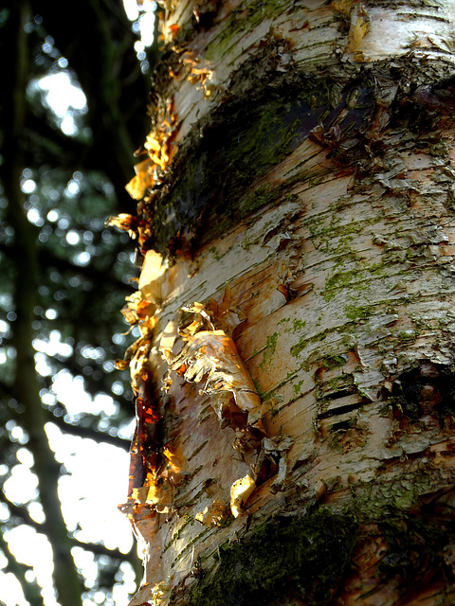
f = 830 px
### Compute the depth of the spot at pixel column 263, row 148 in camera coordinates. Tell me briefly.
About 25.6 in.

### Compute the depth of the curled bark piece at column 219, row 373 in camera coordinates. Tell me briefly.
About 21.9 in.

### Compute the depth of the spot at pixel column 184, row 481 in camera coordinates. Tell me briefly.
About 22.7 in.

